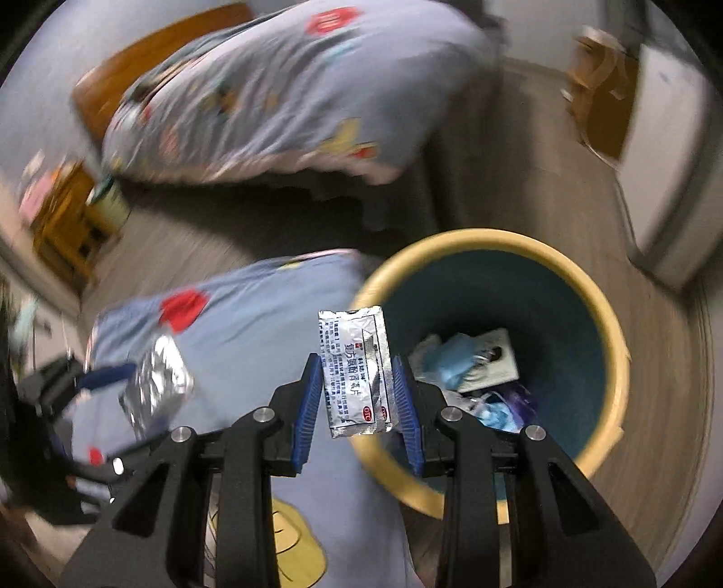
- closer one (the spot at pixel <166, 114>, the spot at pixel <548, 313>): spot at pixel <548, 313>
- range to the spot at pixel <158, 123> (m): 0.594
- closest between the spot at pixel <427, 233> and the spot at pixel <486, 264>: spot at pixel <486, 264>
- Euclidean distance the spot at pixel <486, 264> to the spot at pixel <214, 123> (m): 0.612
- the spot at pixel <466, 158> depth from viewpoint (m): 0.499
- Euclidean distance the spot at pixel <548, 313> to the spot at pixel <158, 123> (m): 1.087
